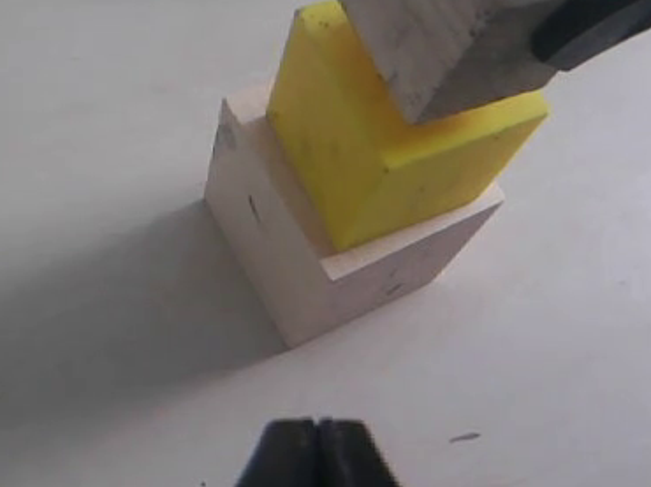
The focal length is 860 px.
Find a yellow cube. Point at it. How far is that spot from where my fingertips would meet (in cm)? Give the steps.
Where the fingertips would meet: pixel (327, 485), depth ≈ 12.0 cm
Yellow cube: pixel (379, 174), depth ≈ 25.1 cm
Ahead = object depth - fingertip depth = 25.1 - 12.0 = 13.1 cm
Right of the fingertips ≈ 1.7 cm
Down from the fingertips ≈ -5.5 cm
Total distance = √(ahead² + right² + down²) = √(13.1² + 1.7² + (-5.5)²) = 14.3 cm
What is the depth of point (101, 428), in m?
0.34
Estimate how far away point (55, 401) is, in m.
0.34
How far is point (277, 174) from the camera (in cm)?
30.5
